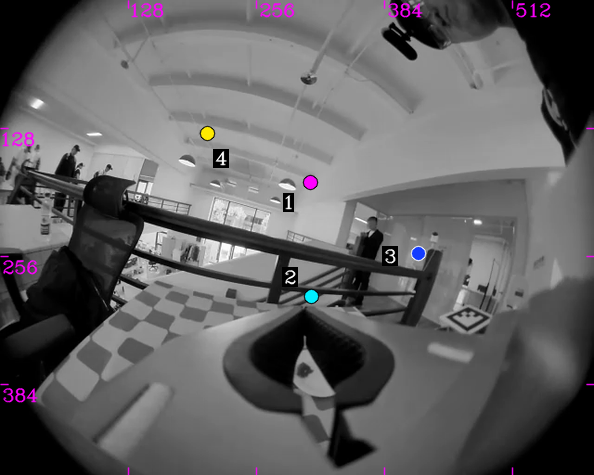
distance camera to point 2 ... 8 ft.
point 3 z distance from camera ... 10 ft.
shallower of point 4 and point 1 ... Point 4.
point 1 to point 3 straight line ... 15 ft.
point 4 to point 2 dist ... 18 ft.
